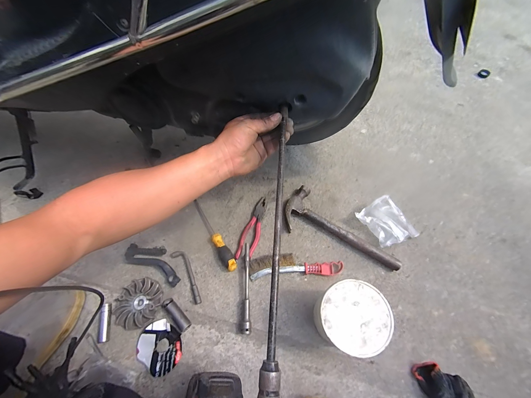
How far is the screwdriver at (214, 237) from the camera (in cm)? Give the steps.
Edge pixels: (194, 200), (233, 271)
Real size parallel to the image plane ~ 21.7 cm
Size in the image = sqrt((233 - 194)**2 + (271 - 200)**2) = 81 px
Focal length ~ 230 px
Distance from the camera = focal length * real size / size in the image = 230 * 21.7 / 81 = 61.6 cm
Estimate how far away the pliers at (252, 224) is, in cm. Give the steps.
Edge pixels: (264, 196), (237, 259)
Real size parallel to the image plane ~ 18.9 cm
Size in the image = sqrt((264 - 237)**2 + (259 - 196)**2) = 69 px
Distance from the camera = focal length * real size / size in the image = 230 * 18.9 / 69 = 63.0 cm
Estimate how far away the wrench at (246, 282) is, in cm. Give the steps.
Edge pixels: (246, 242), (245, 335)
Real size parallel to the image plane ~ 21.9 cm
Size in the image = sqrt((246 - 245)**2 + (335 - 242)**2) = 93 px
Distance from the camera = focal length * real size / size in the image = 230 * 21.9 / 93 = 54.2 cm
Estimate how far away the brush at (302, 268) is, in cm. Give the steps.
Edge pixels: (249, 268), (343, 262)
Real size parallel to the image plane ~ 23.2 cm
Size in the image = sqrt((343 - 249)**2 + (268 - 262)**2) = 94 px
Distance from the camera = focal length * real size / size in the image = 230 * 23.2 / 94 = 56.8 cm
